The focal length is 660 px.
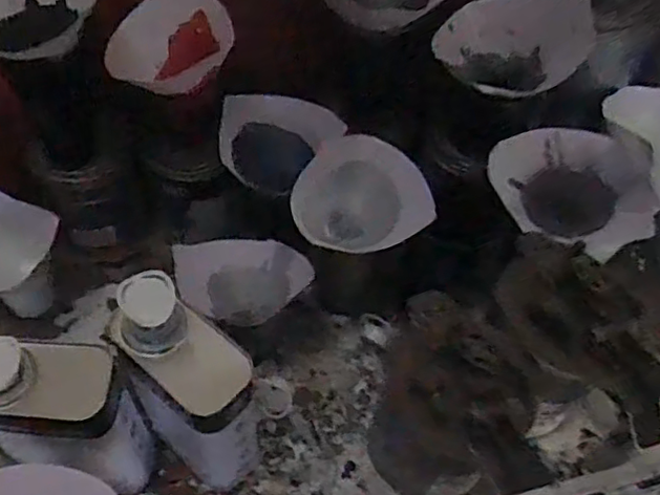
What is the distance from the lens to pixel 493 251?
0.598 metres

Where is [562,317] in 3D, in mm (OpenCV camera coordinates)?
(175, 55, 535)

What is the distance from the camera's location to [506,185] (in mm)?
652

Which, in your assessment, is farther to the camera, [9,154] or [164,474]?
[9,154]

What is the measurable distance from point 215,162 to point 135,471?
0.300 meters

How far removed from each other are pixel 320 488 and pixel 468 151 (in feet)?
1.195

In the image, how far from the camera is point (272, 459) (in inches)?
23.83

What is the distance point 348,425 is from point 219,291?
0.580ft

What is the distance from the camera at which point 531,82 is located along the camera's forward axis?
635 mm

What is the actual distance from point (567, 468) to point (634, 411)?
0.126 m

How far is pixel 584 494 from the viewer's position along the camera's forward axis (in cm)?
32.7

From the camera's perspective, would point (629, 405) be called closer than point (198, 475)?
Yes

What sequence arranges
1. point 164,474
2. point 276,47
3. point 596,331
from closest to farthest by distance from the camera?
1. point 596,331
2. point 164,474
3. point 276,47

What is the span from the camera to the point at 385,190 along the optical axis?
0.614 metres

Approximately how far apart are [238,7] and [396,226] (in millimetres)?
257

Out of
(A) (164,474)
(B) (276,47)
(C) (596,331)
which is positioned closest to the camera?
(C) (596,331)

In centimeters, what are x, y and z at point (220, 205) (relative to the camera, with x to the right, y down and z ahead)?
(-11.4, -4.3, 67.4)

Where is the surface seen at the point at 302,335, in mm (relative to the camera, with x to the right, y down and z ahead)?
(-31, 92, 690)

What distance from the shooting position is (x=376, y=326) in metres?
0.662

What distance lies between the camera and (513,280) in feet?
1.887

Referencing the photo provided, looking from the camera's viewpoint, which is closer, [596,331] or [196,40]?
[596,331]

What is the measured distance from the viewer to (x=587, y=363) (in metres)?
0.526

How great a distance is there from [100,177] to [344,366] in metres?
0.322
